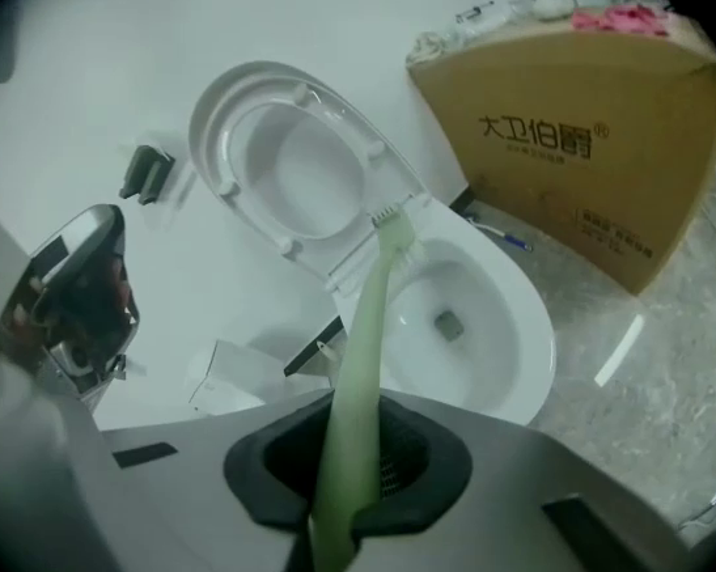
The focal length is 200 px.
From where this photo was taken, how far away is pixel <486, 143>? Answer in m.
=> 0.510 meters
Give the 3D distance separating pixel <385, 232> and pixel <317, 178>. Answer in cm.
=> 30.1 centimeters
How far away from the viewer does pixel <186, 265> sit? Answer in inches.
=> 24.2 inches
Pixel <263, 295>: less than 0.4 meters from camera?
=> Nope
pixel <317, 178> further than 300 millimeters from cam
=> Yep
